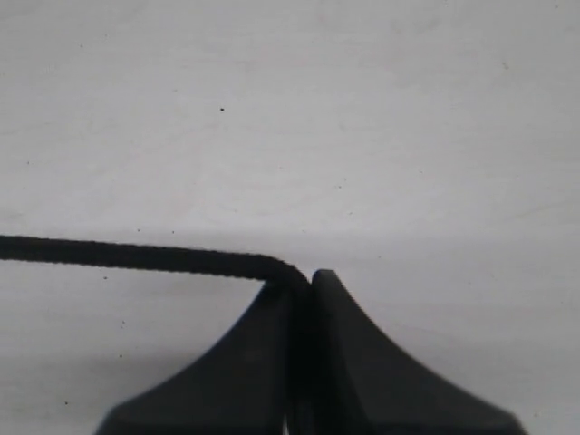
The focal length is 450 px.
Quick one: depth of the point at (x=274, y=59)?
About 23.0 centimetres.

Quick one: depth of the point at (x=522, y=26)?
About 25.6 centimetres.

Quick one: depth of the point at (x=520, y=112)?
About 25.0 centimetres.

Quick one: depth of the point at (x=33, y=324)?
About 19.8 centimetres.

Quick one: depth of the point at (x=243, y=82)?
About 22.6 centimetres.

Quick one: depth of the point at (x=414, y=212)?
About 23.3 centimetres.

